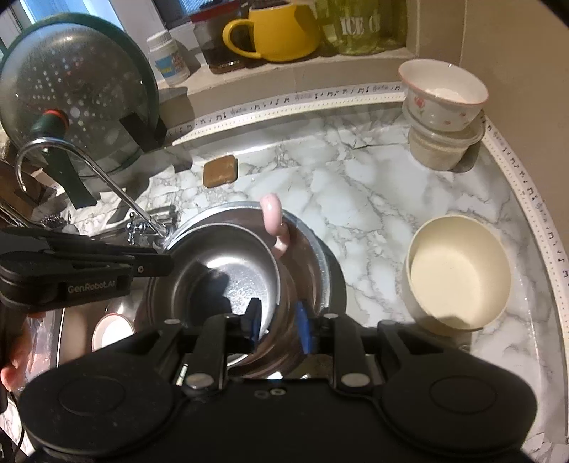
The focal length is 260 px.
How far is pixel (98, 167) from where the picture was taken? 240 mm
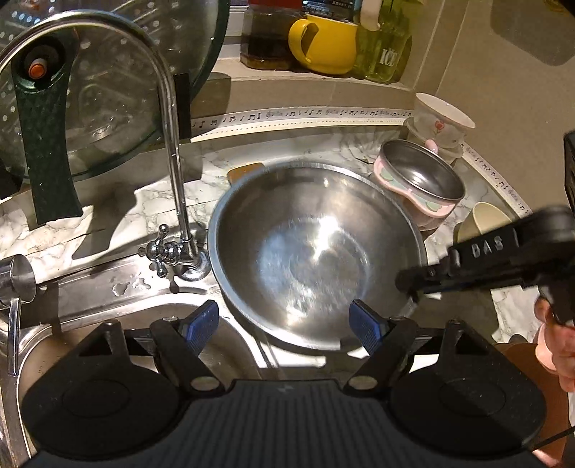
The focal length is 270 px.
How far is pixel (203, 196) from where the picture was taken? 308 mm
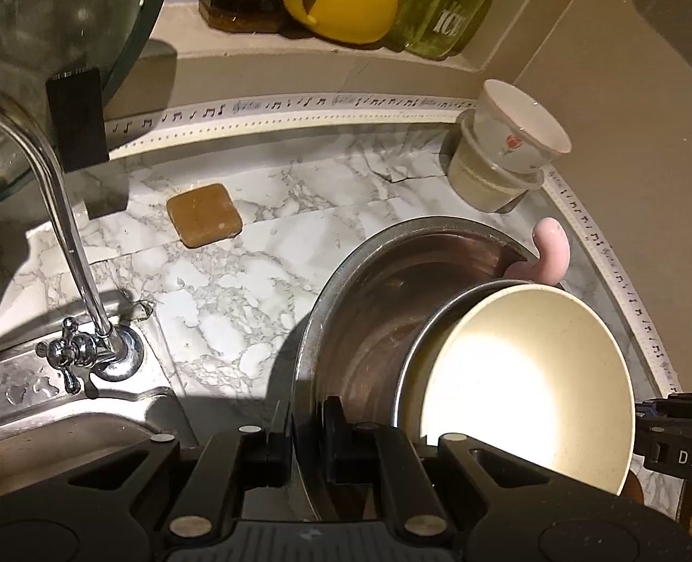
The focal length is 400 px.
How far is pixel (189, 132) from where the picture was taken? 275 mm
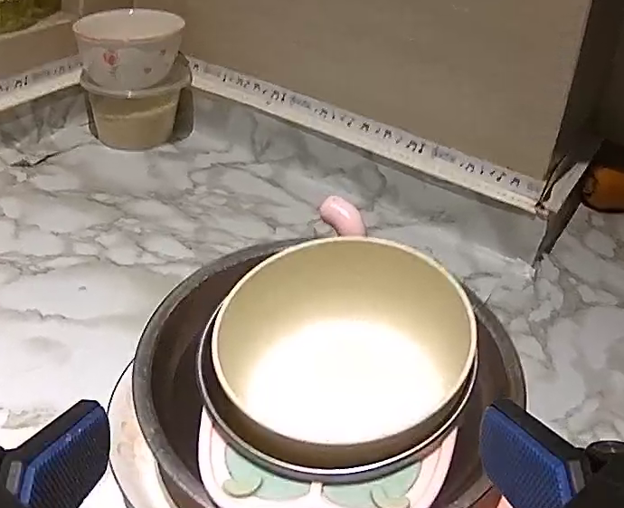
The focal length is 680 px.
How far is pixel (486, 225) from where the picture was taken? 578 mm
